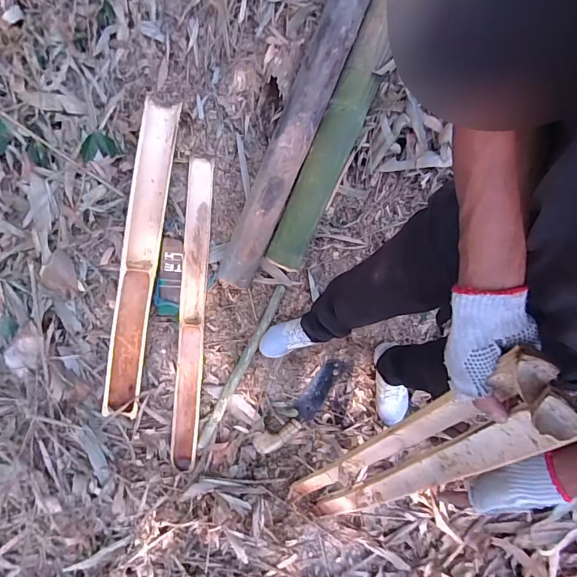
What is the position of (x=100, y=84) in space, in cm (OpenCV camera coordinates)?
(-59.4, -64.1, 122.7)

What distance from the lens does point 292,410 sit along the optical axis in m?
1.241

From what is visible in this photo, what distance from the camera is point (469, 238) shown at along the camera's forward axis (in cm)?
38.0

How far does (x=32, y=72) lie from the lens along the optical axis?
1243 millimetres

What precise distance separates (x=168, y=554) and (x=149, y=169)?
1.176 meters

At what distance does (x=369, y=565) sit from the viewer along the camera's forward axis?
114.3cm

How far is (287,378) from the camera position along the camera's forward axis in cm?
126.1

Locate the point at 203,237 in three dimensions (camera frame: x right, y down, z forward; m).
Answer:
(-0.272, -0.161, 1.243)

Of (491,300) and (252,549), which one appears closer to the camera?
(491,300)

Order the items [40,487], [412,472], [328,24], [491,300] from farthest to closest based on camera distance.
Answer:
[40,487], [328,24], [412,472], [491,300]

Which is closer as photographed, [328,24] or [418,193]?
[328,24]

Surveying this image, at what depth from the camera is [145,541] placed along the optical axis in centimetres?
113.2

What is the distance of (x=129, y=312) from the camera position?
48.05 inches

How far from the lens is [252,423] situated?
1.235 m

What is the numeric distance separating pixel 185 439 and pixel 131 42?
1.262 metres

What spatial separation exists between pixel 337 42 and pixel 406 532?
1.385 meters

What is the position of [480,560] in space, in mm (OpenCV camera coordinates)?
(551, 784, 1138)

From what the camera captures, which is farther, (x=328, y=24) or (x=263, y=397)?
(x=263, y=397)

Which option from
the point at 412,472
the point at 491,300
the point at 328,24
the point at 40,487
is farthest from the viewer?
the point at 40,487

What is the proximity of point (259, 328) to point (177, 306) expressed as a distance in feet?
0.884

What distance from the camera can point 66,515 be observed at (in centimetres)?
115.6

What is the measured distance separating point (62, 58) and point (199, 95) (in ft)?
1.535

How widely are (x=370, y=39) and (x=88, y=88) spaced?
2.831 feet
